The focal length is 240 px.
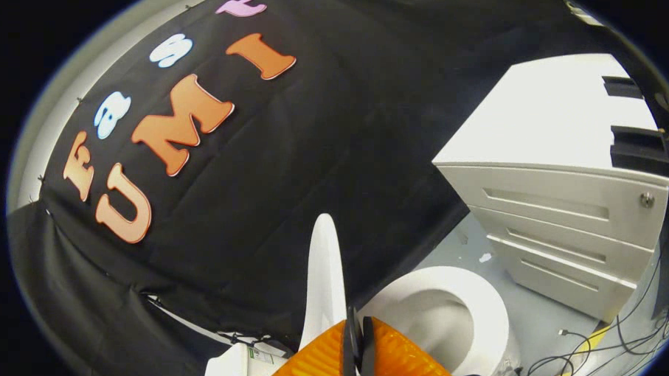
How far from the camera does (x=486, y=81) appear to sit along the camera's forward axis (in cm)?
106.8

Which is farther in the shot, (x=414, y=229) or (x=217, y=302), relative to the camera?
(x=414, y=229)

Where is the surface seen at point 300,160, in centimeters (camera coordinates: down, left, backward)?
(-13.8, 14.6, -101.0)

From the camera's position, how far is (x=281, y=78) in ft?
3.059

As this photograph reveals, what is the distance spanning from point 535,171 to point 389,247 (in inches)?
41.81

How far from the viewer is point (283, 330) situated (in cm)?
116.5

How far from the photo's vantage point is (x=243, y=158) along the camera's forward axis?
3.065 feet

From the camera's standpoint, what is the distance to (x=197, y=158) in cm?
86.8

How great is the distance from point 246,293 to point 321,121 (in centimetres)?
101.4

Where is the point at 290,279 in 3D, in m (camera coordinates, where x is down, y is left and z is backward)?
(0.517, 0.228, -1.093)

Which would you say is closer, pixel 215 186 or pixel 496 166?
pixel 496 166

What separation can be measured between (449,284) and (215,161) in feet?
3.149

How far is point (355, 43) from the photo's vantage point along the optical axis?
38.61 inches

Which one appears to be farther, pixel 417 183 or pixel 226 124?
pixel 417 183

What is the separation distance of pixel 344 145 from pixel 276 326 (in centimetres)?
121.2

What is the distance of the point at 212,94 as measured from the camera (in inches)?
33.52

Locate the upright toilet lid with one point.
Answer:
(325, 273)

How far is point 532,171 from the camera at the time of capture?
0.884 feet
